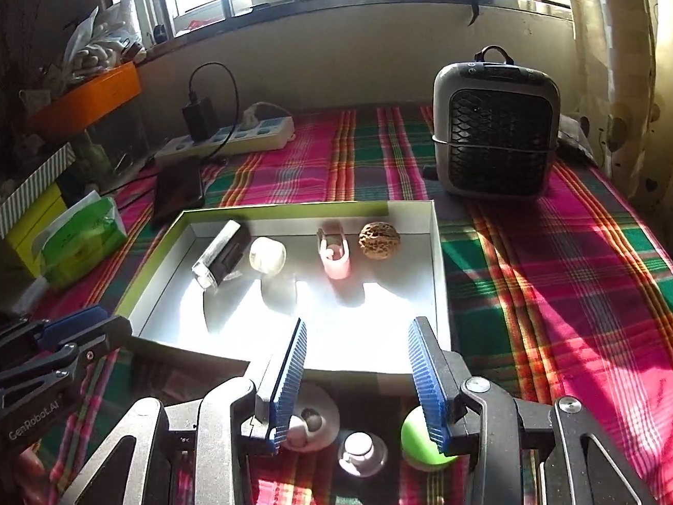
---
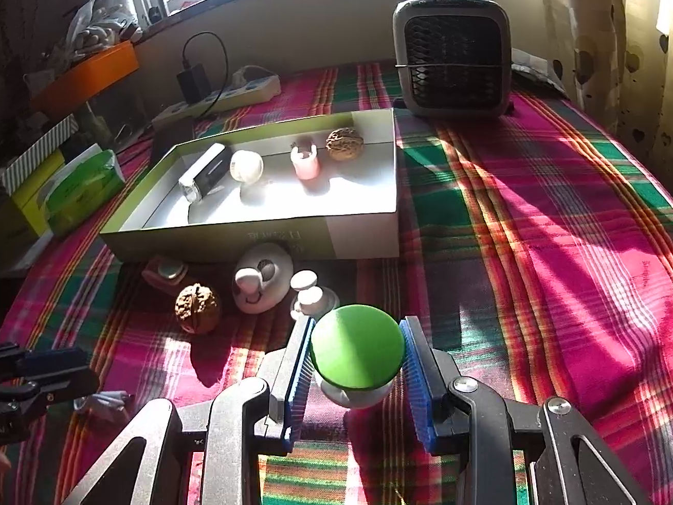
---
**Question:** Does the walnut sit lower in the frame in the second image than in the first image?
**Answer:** No

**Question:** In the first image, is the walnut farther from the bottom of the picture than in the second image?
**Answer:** No

